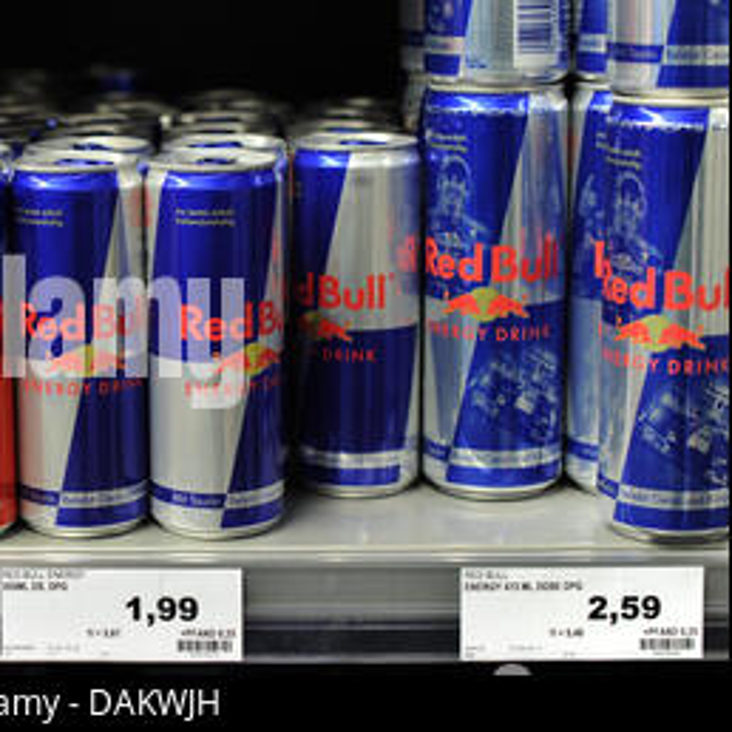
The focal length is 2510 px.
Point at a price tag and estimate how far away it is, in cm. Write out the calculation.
Pixel: (120, 614)
Endpoints: (1, 614), (242, 617)
Span in pixels = √((242 − 1)² + (617 − 614)²) = 241 px
True span ≈ 9.9 cm
Depth = focal length × true span ÷ span in pixels = 2510 × 9.9 ÷ 241 = 103.1 cm
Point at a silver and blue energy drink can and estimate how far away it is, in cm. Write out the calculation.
Pixel: (495, 290)
Endpoints: (492, 497), (497, 92)
Span in pixels = √((497 − 492)² + (497 − 92)²) = 405 px
True span ≈ 17.4 cm
Depth = focal length × true span ÷ span in pixels = 2510 × 17.4 ÷ 405 = 107.8 cm
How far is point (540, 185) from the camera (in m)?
1.064
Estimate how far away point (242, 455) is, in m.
1.043
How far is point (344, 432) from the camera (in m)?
1.100
